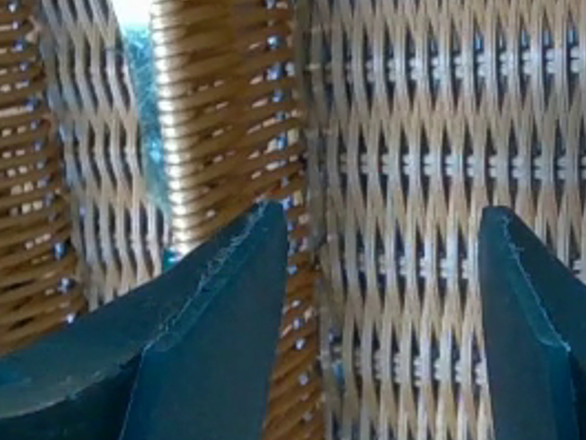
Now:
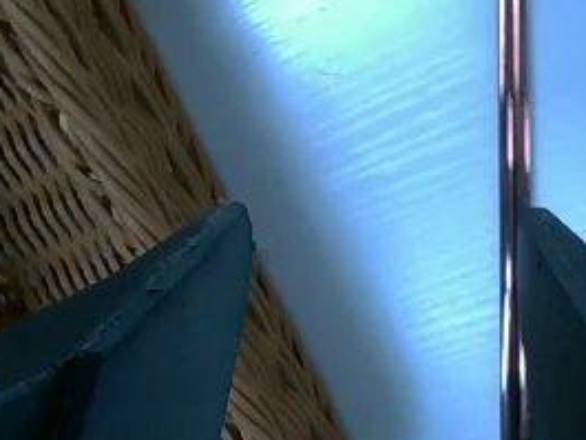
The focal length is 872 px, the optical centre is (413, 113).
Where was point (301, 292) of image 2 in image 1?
out of view
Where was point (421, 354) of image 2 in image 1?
out of view
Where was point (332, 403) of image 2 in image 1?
out of view
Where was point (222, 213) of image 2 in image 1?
on the gripper
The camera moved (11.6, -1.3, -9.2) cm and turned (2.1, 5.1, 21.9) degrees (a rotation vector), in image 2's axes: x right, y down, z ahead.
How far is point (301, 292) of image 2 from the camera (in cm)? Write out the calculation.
Same point in image 1: out of view, so can't triangulate
Depth by eye ≈ 31.0 cm
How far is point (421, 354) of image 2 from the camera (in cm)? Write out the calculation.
Same point in image 1: out of view, so can't triangulate
Depth by eye ≈ 31.0 cm
